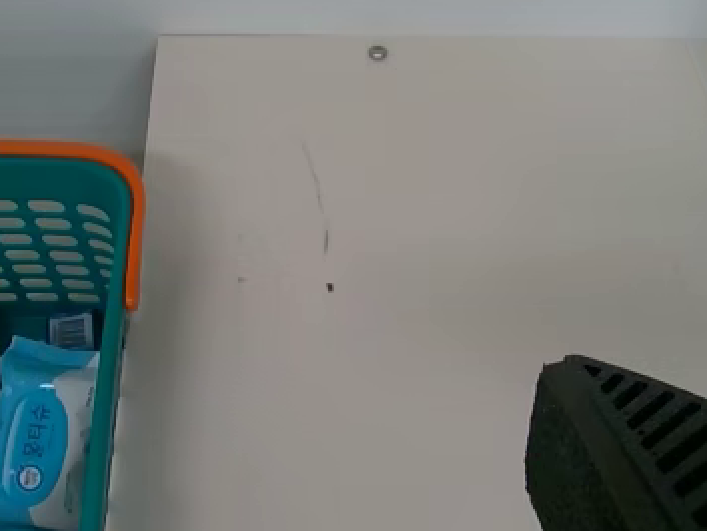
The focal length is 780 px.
viewer distance to the light-blue packet at (36,446) (m):
0.512
camera distance the spot at (326,246) minus the basket at (96,470) (m):
0.149
the basket at (96,470) to the spot at (314,6) dist (m):
0.374
line length the light-blue packet at (36,446) to the spot at (656,412) (m):
0.495
farther one between the spot at (426,424) and the spot at (656,412):
spot at (426,424)
distance between the spot at (326,246) and the spot at (410,346) (m):
0.088
